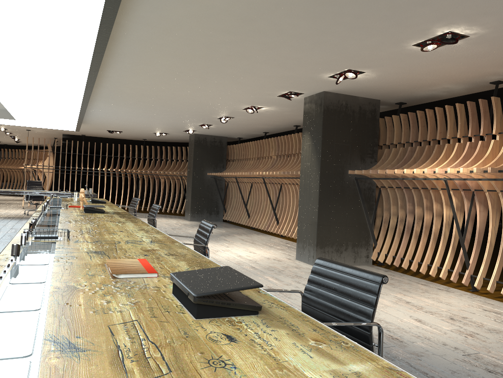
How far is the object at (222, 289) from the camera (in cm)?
168.0
